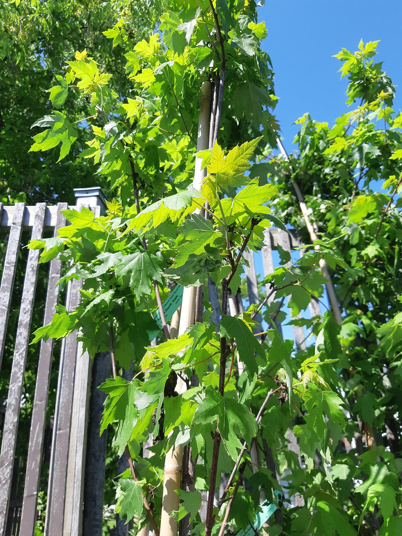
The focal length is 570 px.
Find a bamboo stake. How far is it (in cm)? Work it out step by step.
Location: (313, 237)
Endpoints: (278, 138), (341, 323)
Apparent span = √((341 − 278)² + (323 − 138)²) = 195 px
Actual span ≈ 75.1 cm
Depth = focal length × actual span ÷ apparent span = 570 × 75.1 ÷ 195 = 219.5 cm
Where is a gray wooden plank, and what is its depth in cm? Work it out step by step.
Location: (288, 264)
Endpoints: (282, 230), (302, 349)
Apparent span = √((302 − 282)² + (349 − 230)²) = 121 px
Actual span ≈ 49.0 cm
Depth = focal length × actual span ÷ apparent span = 570 × 49.0 ÷ 121 = 230.8 cm
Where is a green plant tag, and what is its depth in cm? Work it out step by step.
Location: (168, 308)
Endpoints: (149, 340), (182, 286)
Apparent span = √((182 − 149)² + (340 − 286)²) = 63 px
Actual span ≈ 14.4 cm
Depth = focal length × actual span ÷ apparent span = 570 × 14.4 ÷ 63 = 130.3 cm
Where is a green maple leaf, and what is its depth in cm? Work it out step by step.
Location: (282, 357)
Endpoints: (273, 325), (289, 404)
Apparent span = √((289 − 273)² + (404 − 325)²) = 81 px
Actual span ≈ 15.7 cm
Depth = focal length × actual span ÷ apparent span = 570 × 15.7 ÷ 81 = 110.5 cm
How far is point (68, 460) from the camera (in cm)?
164.5
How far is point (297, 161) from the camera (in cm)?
258.3
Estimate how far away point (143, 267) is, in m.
1.23
